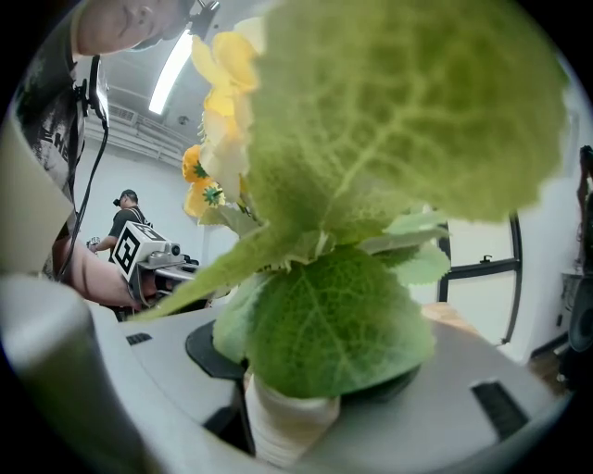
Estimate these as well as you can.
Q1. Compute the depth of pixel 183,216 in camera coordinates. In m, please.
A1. 2.11 m

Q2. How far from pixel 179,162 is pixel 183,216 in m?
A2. 0.99 m

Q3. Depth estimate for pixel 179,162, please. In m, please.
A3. 1.90 m

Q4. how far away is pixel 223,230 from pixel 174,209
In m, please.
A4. 1.03 m

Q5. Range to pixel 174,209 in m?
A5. 1.98 m

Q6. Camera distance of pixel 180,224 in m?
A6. 2.04 m

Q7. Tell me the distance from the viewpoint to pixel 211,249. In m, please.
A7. 2.26 m

